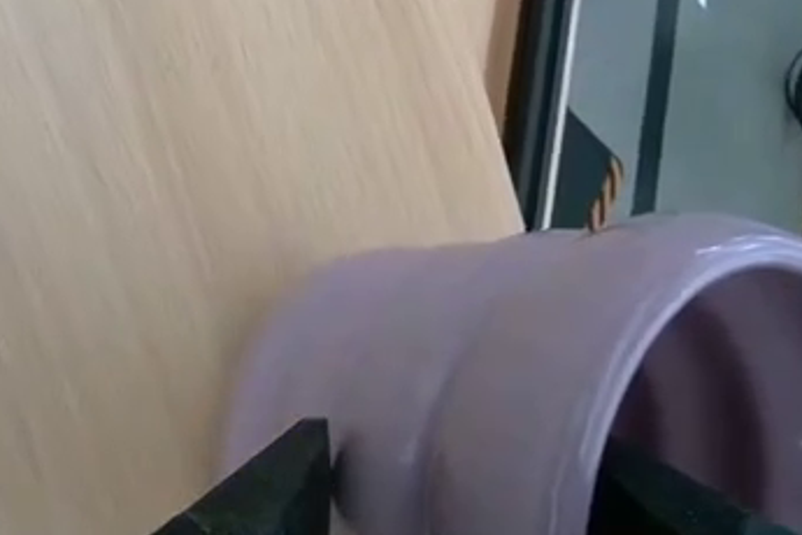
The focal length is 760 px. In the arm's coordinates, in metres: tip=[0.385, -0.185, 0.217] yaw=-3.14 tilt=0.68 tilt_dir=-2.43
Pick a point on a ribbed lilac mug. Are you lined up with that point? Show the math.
Ribbed lilac mug: at (570, 429)
Spot straight below the gripper: (242, 413)
Offset right in the image ≈ -0.004 m
Offset up in the image ≈ 0.005 m (as if seen from straight overhead; perspective puts the point's pixel below the landing spot)
Image right, in the arm's axes = (cos(yaw), sin(yaw)) = (cos(-3.14), sin(-3.14)) = (-1.000, -0.002)
Image up, in the arm's axes = (-sin(yaw), cos(yaw)) = (0.002, -1.000)
Move = offset right · image right + offset up · image up = -0.004 · (-1.000, -0.002) + 0.005 · (0.002, -1.000) = (0.004, -0.005) m
Goal = tip + move = (0.385, -0.185) + (0.004, -0.005) = (0.389, -0.190) m
Length of the move = √(0.004² + (-0.005)²) = 0.006 m
Lined up (within 0.02 m)? 0.006 < 0.02, so yes
